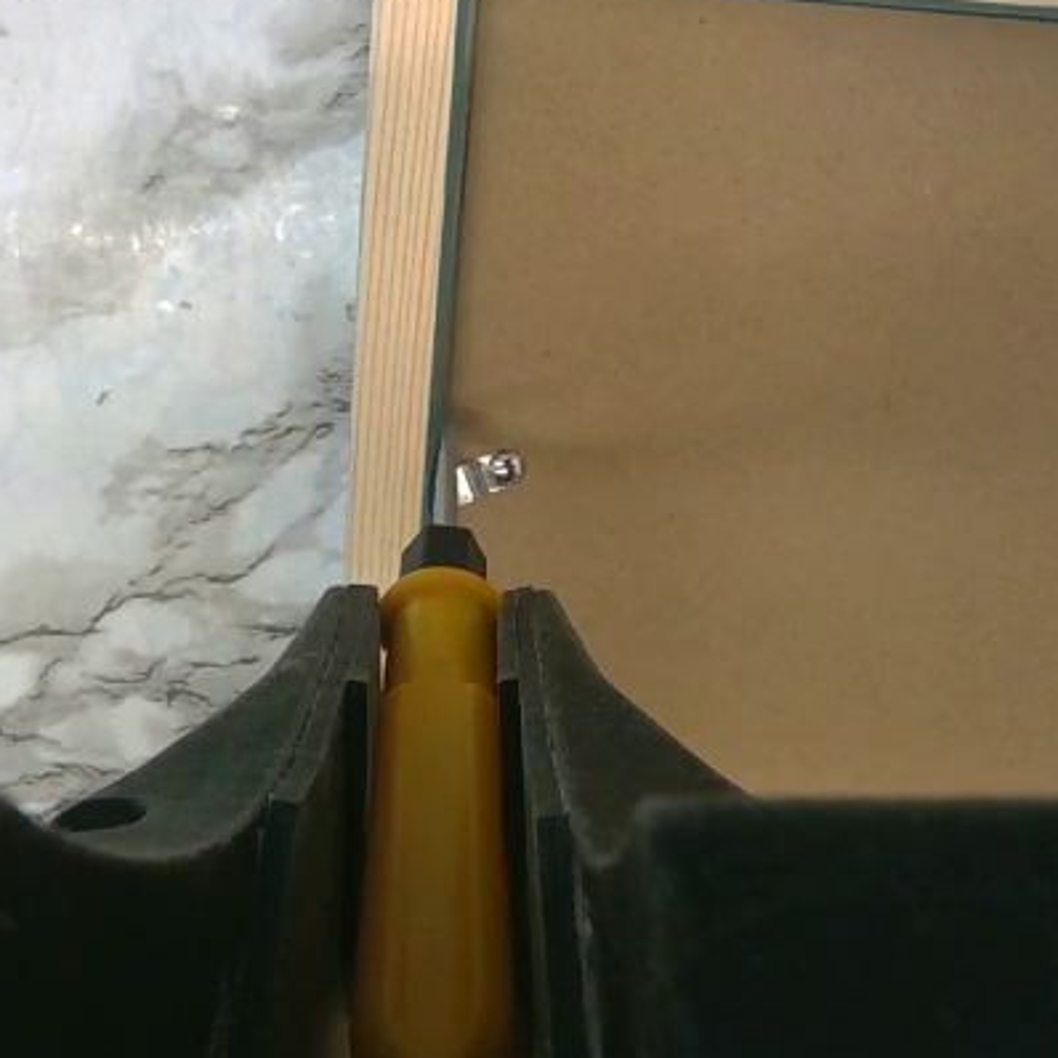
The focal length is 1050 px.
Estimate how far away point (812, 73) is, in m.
0.18
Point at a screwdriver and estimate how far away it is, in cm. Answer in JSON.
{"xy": [429, 1008], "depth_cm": 8.4}
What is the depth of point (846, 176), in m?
0.19
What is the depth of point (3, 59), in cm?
20.4
